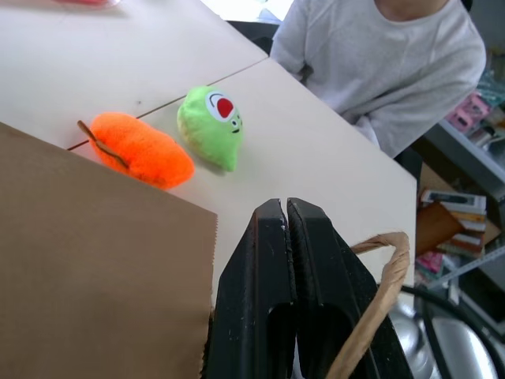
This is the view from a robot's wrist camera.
Can you confirm whether the green toy @ (209, 120) is wider than 160 mm?
(A) No (B) Yes
Answer:
A
To place the orange plush toy @ (129, 146) at the green toy @ (209, 120), which direction across the image would it travel, left or right?
(A) left (B) right
Answer:
B
